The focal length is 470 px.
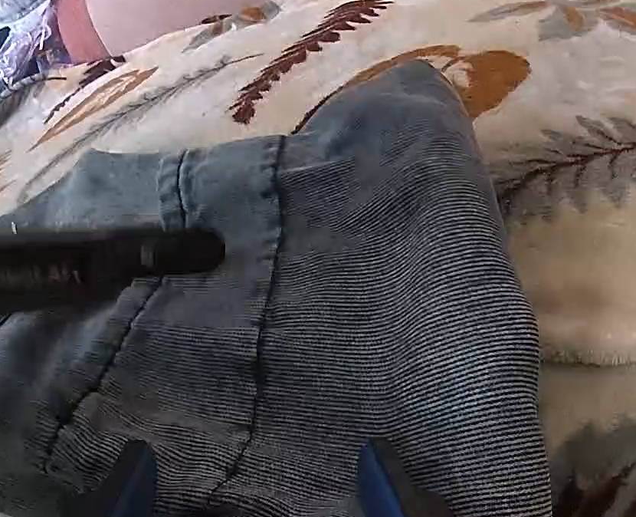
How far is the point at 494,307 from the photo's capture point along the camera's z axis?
4.46 inches

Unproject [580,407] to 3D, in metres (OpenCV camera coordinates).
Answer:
(0.076, 0.038, 0.114)

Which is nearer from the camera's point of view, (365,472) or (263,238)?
(365,472)

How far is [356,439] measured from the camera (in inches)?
4.67

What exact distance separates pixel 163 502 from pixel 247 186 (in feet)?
0.40

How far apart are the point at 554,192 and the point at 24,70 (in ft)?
2.61

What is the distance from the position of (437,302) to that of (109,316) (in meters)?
0.13

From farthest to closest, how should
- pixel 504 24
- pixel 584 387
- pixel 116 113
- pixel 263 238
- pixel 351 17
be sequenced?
pixel 116 113 → pixel 351 17 → pixel 504 24 → pixel 263 238 → pixel 584 387

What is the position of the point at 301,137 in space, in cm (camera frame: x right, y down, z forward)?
(-0.6, -5.0, 19.0)

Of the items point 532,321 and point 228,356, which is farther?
point 228,356

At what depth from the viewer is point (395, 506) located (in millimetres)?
83

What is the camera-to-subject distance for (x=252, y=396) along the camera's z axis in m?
0.14

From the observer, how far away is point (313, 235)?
6.37 inches

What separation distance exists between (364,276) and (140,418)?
8.7cm

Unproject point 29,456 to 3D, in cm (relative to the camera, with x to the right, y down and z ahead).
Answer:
(-10.6, 7.1, 13.9)

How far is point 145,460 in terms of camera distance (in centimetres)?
9.7

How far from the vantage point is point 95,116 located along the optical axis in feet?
1.48

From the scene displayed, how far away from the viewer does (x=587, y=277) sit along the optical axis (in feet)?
0.47

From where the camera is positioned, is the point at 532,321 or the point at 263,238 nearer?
the point at 532,321

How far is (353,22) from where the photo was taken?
1.235ft

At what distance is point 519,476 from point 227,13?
0.60 m

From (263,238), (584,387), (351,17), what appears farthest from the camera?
(351,17)
